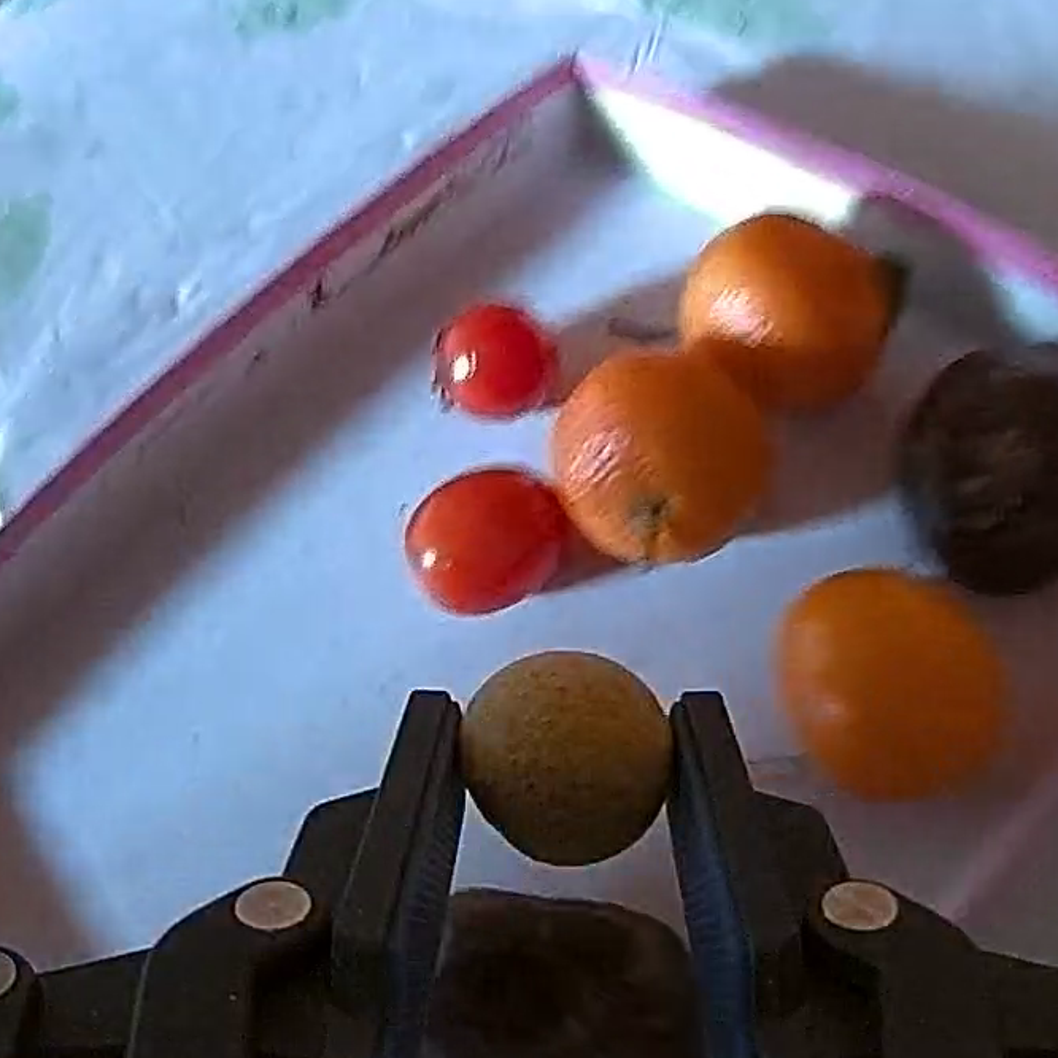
**Question:** Give the pixel coordinates of the pink-rimmed tray.
**Answer:** (108, 448)

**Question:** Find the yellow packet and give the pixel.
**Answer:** not in view

**Question:** Give a pixel on the small tan round fruit, and its distance along the optical axis in centimetres.
**Answer:** (569, 777), 10.2 cm

